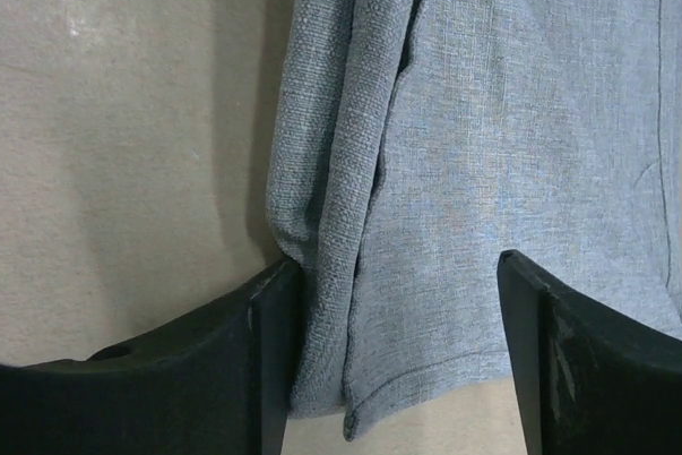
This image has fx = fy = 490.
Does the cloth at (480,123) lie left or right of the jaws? right
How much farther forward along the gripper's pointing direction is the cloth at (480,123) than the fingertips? 55 millimeters
